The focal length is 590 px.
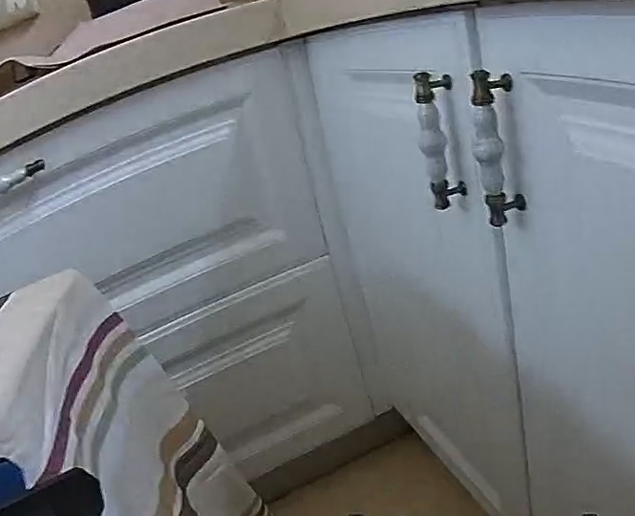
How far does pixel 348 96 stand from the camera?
679 mm

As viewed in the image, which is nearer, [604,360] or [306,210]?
[604,360]

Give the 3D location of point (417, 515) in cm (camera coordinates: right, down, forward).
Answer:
(14.9, 40.5, 85.9)

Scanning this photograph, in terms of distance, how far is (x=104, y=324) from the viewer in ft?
1.590

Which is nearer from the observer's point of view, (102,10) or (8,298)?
(8,298)

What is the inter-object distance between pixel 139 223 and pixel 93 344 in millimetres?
339

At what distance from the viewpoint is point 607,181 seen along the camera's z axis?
0.325 m

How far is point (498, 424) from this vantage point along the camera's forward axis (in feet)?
1.964

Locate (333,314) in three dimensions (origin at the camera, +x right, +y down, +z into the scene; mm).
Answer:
(25, 87, 905)

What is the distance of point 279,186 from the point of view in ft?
2.679

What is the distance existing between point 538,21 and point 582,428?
1.063 ft

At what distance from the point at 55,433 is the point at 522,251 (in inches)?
14.30

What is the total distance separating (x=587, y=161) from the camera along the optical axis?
33.6 centimetres

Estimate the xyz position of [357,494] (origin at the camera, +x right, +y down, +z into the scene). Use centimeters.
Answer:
(5.9, 39.6, 94.0)

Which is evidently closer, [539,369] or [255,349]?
[539,369]

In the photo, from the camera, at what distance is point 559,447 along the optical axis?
0.486 metres

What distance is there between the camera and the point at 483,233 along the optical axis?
490 millimetres

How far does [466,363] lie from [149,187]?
46.1cm

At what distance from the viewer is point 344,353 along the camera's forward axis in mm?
934

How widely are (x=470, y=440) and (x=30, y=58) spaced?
780 millimetres

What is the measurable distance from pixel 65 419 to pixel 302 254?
0.532 metres

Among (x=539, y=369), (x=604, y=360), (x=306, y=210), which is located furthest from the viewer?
(x=306, y=210)

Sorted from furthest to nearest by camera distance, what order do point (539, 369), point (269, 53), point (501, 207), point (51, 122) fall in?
point (269, 53), point (51, 122), point (539, 369), point (501, 207)
